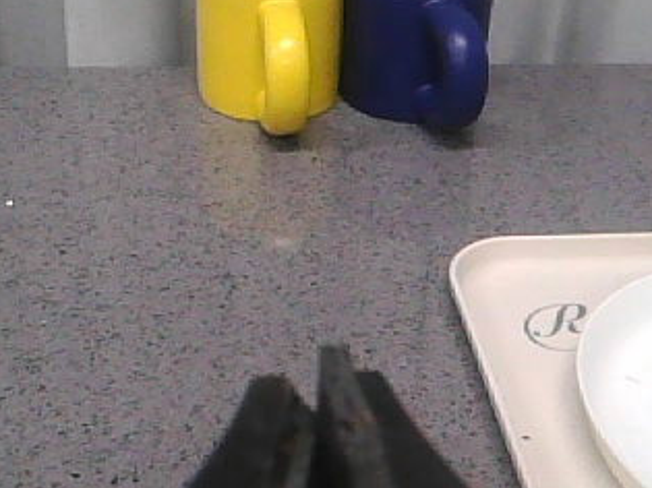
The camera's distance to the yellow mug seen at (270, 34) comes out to 21 in.
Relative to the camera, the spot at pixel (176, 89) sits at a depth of 25 in.
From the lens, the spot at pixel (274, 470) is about 4 in away.
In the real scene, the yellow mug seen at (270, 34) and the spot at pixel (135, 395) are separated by 9 in, point to point.
